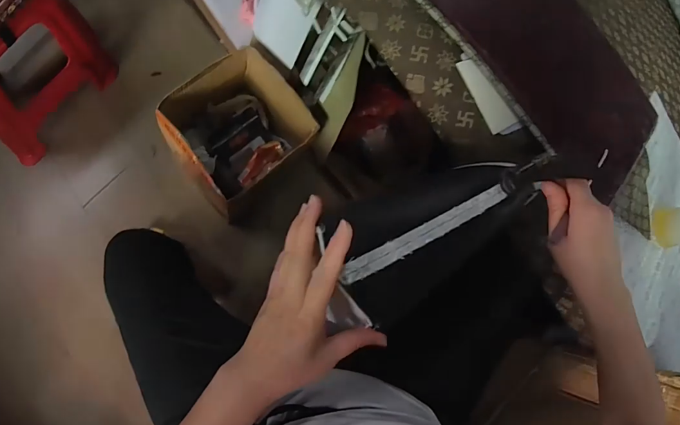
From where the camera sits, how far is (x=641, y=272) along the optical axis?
1.590 feet

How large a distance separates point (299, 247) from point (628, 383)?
32.9 centimetres

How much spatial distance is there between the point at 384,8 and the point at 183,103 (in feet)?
1.821

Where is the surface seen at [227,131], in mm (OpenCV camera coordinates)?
(-267, -192, 899)

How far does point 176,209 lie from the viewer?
3.243ft

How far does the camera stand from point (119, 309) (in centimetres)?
53.0

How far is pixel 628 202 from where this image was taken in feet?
1.625

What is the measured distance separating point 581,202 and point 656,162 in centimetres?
45.2

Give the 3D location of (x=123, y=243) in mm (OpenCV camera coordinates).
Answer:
(-395, 47, 640)

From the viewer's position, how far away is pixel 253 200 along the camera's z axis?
39.67 inches

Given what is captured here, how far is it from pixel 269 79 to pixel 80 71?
0.638 m

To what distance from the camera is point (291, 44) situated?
0.714 m

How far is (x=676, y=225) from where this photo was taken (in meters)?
0.469

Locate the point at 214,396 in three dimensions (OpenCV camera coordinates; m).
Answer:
(-0.114, 0.155, 0.306)

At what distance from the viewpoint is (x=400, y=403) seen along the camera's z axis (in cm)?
43.1

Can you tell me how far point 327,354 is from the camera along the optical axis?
1.046 ft

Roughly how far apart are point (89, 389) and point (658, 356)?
3.999 ft
